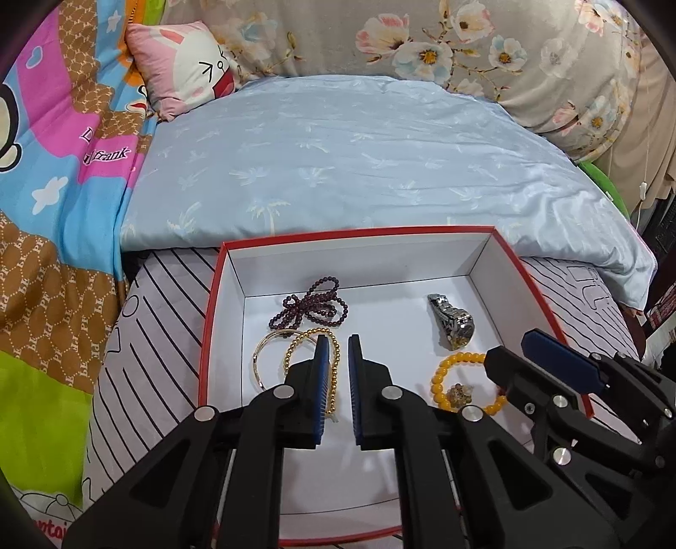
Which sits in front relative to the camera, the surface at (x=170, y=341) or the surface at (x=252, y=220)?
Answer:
the surface at (x=170, y=341)
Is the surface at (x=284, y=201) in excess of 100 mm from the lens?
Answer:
yes
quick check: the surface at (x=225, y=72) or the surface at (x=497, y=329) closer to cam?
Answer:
That would be the surface at (x=497, y=329).
